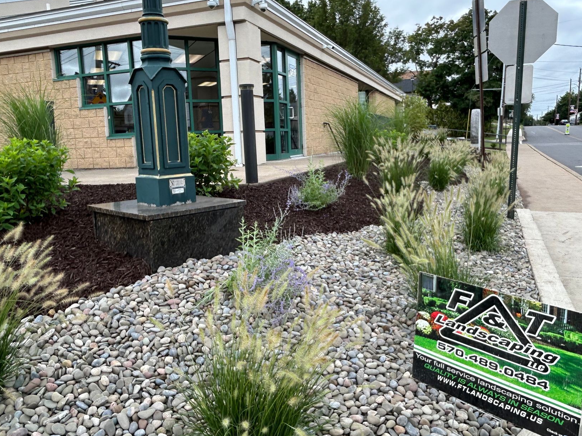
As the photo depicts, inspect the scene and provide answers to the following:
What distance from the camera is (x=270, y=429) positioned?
4.95 ft

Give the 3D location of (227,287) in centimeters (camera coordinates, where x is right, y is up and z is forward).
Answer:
(-40, -44, 284)

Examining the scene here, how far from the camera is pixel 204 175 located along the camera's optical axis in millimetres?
4519

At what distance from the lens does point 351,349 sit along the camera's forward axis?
2.43 m

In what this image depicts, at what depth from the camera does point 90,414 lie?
6.11 ft

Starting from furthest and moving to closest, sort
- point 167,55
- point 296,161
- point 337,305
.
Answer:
1. point 296,161
2. point 167,55
3. point 337,305

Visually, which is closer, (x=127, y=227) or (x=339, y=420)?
(x=339, y=420)

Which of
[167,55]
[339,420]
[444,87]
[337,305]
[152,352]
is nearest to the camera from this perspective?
[339,420]

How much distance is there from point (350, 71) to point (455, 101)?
26.9 m

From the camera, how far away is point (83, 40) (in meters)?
9.35

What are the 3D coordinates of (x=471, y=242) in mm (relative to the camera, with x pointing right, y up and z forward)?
(1707, -231, 4252)

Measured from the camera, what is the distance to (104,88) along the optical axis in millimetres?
9727

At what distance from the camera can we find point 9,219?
3.64 m

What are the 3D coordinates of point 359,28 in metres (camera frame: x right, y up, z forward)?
(5.27, 14.58, 34.24)

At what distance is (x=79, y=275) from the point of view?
118 inches

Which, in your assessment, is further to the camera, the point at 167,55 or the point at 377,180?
the point at 377,180

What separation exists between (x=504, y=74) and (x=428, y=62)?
42.1 meters

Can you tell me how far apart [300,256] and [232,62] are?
237 inches

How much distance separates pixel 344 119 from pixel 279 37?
4.12m

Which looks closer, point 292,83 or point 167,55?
point 167,55

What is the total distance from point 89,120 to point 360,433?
983cm

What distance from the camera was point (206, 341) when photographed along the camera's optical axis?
2.31 m

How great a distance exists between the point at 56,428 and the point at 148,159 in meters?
2.11
